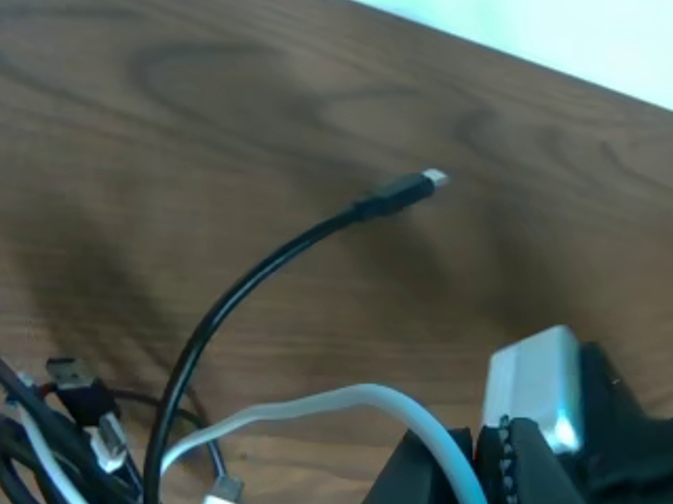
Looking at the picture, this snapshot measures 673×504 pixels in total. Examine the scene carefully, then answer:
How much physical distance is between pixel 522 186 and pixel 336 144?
0.549 feet

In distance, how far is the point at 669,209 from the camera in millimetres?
633

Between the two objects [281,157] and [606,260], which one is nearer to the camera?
[281,157]

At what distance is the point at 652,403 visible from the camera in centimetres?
54.4

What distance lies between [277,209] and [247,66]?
0.102 m

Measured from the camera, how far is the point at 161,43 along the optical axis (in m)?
0.449

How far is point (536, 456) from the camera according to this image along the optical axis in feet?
0.255

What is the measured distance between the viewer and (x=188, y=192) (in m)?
0.429

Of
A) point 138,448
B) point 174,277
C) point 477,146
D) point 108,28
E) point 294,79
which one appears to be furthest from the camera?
point 477,146

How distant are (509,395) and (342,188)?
1.014 feet

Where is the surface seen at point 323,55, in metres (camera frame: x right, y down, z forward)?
(-0.008, -0.142, 0.501)

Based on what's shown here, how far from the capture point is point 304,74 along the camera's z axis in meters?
0.490

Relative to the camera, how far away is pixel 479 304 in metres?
0.496

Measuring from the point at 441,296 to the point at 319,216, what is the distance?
0.340 feet

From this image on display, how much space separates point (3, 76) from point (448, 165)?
289mm

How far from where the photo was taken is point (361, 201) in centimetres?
46.8

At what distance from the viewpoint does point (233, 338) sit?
414 millimetres

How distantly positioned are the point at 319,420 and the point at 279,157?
0.554 feet

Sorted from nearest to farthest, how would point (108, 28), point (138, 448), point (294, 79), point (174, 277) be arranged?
point (138, 448), point (174, 277), point (108, 28), point (294, 79)

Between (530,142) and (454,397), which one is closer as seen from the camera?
(454,397)

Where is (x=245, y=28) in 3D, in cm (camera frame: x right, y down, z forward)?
(-6.0, -15.2, 47.9)

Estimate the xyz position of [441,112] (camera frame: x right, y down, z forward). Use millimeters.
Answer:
(84, -111, 537)

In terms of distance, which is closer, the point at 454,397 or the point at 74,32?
the point at 74,32
